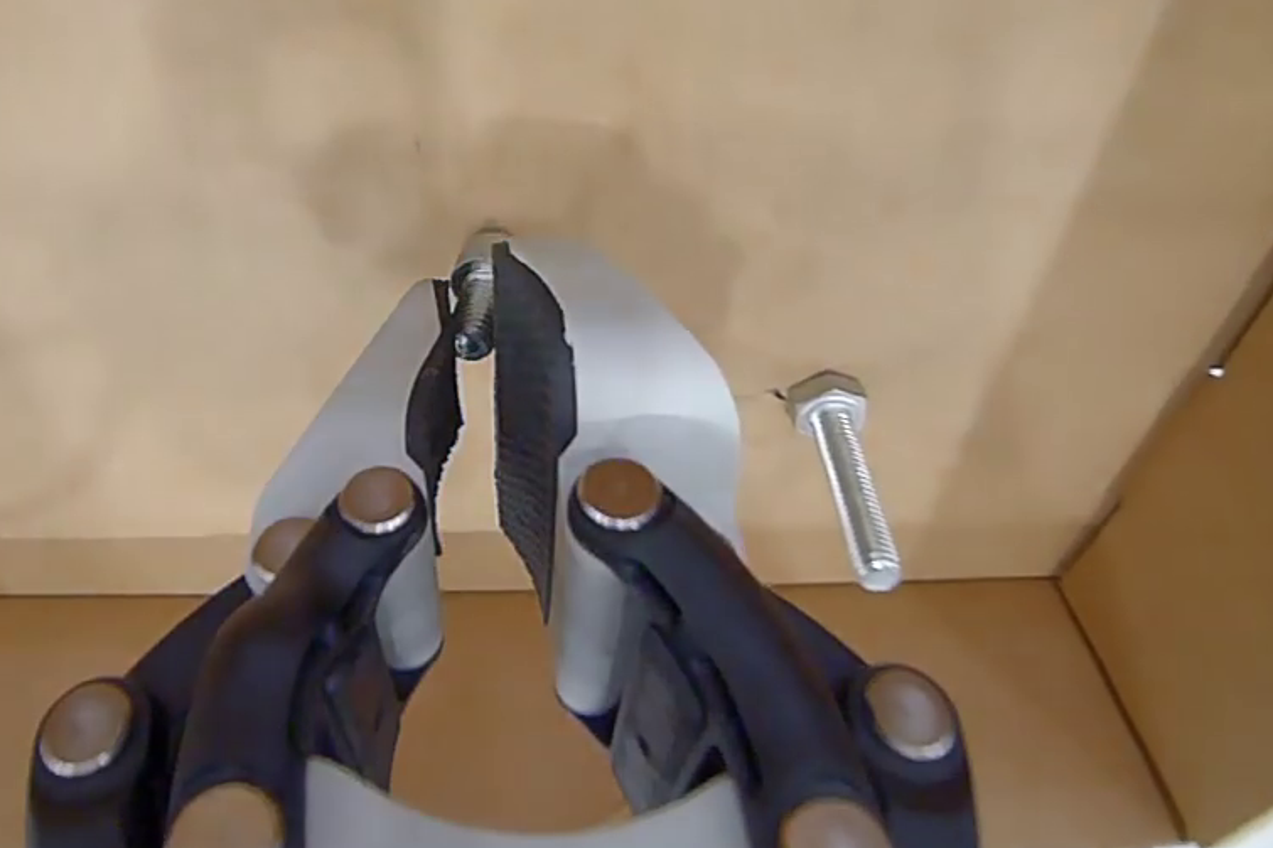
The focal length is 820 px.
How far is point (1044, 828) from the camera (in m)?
0.16
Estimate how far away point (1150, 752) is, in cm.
16.5
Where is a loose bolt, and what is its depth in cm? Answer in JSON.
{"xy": [845, 477], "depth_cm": 14.1}
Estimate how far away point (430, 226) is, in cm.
13.0
